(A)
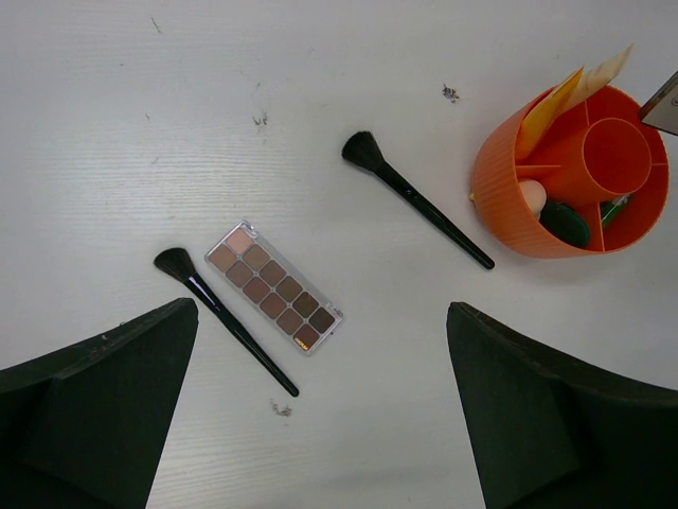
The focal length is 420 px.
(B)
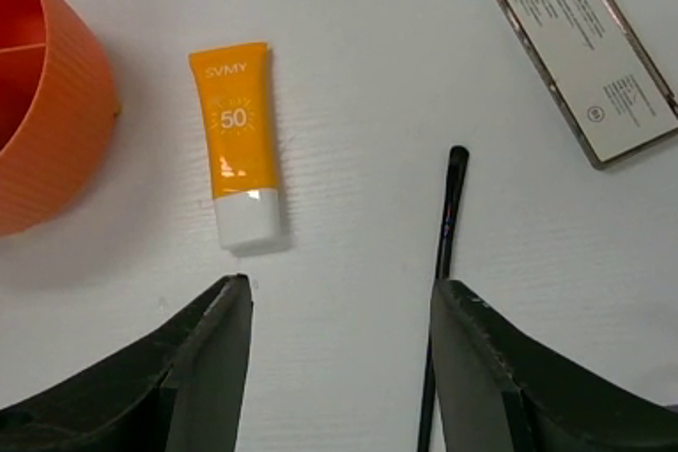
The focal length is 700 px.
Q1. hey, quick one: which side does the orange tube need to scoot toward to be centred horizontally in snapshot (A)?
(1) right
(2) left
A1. 2

